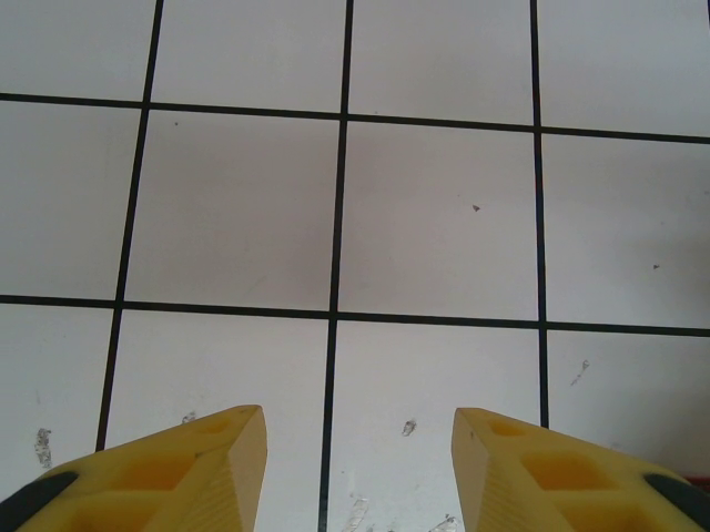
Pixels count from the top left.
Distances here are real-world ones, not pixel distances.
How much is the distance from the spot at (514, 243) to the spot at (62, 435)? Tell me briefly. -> Around 22.5 cm.
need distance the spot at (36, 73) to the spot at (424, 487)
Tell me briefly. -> roughly 27.5 cm
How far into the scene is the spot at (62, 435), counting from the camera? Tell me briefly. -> 19.2 cm.
